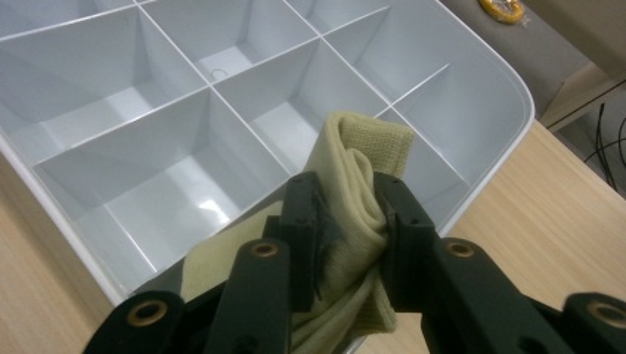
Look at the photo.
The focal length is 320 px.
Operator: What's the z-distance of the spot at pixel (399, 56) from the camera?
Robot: 9.5 in
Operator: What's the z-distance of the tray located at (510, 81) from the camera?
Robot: 7.9 in
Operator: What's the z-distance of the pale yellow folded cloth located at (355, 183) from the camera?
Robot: 3.4 in
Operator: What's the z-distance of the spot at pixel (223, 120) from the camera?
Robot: 6.6 in
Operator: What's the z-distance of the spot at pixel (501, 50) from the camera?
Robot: 65.4 in
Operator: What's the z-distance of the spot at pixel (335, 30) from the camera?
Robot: 8.1 in
